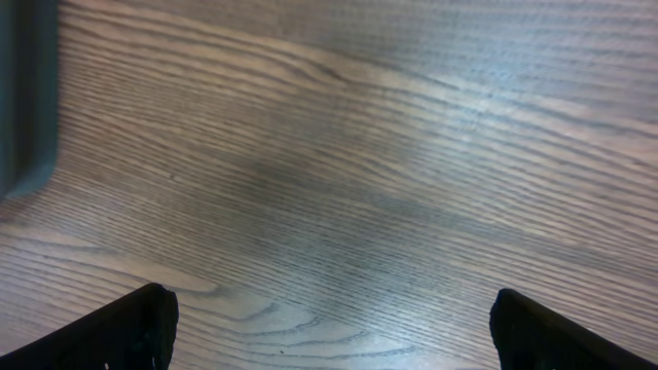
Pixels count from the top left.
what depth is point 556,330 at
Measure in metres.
Seen from the camera, point 556,330 lies at a depth of 0.070 m.
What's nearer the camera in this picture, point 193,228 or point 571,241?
In this photo, of point 193,228 and point 571,241, the one closer to the camera is point 571,241.
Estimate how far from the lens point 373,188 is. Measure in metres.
The distance from the camera to point 373,188 is 0.198 m.
